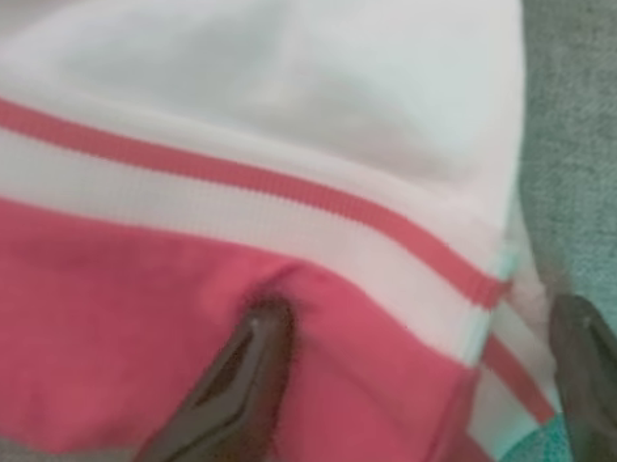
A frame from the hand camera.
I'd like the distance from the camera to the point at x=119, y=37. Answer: About 9.5 cm
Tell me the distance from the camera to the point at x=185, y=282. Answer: About 9.9 cm
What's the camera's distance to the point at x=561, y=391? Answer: About 8.8 cm
